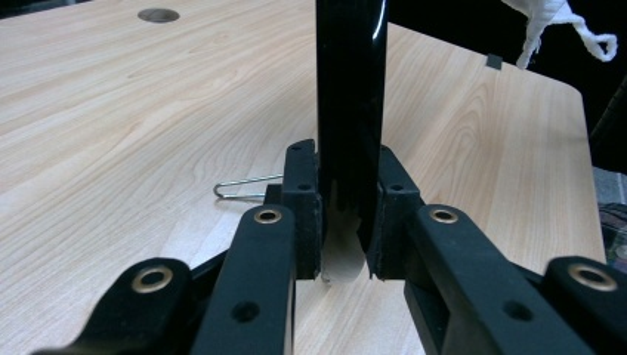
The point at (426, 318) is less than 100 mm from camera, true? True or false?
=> True
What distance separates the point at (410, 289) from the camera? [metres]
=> 0.079 m
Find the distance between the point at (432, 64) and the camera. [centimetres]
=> 42.1 cm
